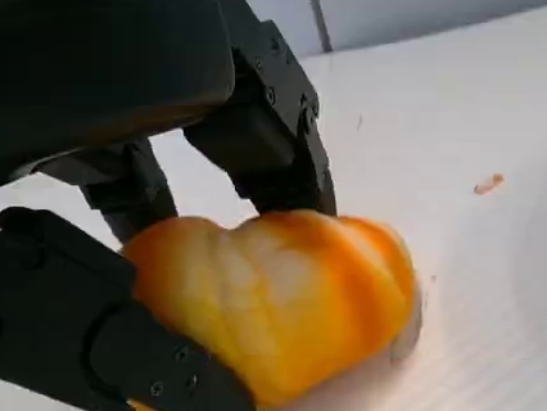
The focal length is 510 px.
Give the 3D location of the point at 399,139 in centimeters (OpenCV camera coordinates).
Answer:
(5.8, -3.1, 24.0)

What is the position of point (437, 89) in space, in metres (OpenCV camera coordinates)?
(0.085, -0.061, 0.272)

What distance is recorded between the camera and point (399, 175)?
216 mm

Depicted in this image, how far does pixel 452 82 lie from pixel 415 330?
16.9 cm

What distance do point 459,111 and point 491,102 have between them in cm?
1.4

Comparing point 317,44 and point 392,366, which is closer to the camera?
point 392,366

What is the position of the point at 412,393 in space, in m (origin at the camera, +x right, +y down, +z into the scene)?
(0.036, 0.049, 0.132)

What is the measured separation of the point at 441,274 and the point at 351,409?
2.16 inches

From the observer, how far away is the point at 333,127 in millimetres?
274

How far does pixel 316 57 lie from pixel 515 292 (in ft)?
0.900

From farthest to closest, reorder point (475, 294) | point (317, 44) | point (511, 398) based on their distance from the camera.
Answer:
point (317, 44)
point (475, 294)
point (511, 398)

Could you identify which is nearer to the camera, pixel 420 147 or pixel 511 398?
pixel 511 398

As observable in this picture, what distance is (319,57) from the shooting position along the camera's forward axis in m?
0.381

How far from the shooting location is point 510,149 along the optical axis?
20.8 centimetres

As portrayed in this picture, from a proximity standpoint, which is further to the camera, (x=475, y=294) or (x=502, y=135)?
(x=502, y=135)

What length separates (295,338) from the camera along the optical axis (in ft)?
0.381

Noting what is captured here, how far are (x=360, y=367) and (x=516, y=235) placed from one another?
0.069 metres

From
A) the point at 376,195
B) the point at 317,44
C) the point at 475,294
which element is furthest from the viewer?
the point at 317,44

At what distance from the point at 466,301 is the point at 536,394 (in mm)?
35

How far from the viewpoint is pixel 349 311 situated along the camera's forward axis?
0.121m

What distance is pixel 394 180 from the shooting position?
0.702ft

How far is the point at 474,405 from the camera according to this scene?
0.124 metres

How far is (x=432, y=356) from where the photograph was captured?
0.458 feet
